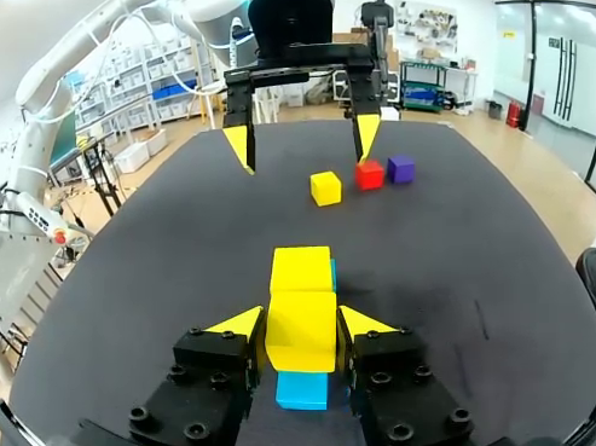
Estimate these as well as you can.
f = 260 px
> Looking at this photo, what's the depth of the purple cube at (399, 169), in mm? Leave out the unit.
334
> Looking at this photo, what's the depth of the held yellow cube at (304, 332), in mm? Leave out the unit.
95
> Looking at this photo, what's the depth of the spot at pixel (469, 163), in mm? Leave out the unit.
379
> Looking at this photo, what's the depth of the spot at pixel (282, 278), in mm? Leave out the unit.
124
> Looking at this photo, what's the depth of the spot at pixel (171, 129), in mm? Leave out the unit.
3660
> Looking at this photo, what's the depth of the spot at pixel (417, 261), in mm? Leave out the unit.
231
